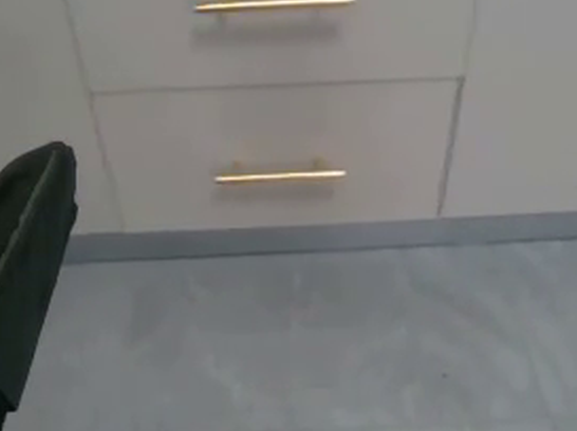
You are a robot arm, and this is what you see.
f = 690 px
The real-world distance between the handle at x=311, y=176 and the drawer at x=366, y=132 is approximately 80 mm.
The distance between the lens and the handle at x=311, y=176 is 786 mm.
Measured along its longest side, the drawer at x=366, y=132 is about 385 mm.
